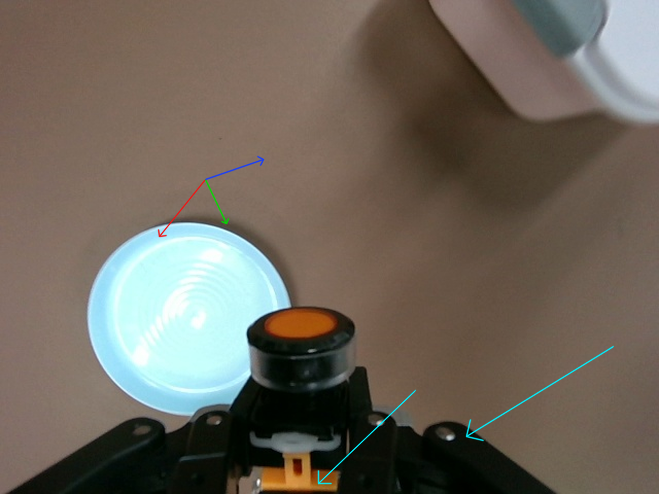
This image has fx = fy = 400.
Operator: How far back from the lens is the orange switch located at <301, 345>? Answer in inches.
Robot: Around 4.7 inches.
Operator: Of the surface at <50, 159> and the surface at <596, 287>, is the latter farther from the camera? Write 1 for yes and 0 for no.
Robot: 1
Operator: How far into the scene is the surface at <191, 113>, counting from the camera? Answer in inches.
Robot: Around 14.3 inches.
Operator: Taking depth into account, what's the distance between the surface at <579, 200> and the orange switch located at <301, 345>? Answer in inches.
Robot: Around 16.0 inches.
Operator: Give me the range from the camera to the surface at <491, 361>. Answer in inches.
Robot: Around 16.8 inches.
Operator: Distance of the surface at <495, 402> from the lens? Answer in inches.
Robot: Around 17.1 inches.
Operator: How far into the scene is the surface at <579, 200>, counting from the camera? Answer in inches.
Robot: Around 16.3 inches.
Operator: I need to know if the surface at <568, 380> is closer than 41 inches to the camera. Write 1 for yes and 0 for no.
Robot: 1
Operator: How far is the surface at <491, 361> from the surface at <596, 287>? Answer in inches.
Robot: Around 5.5 inches.
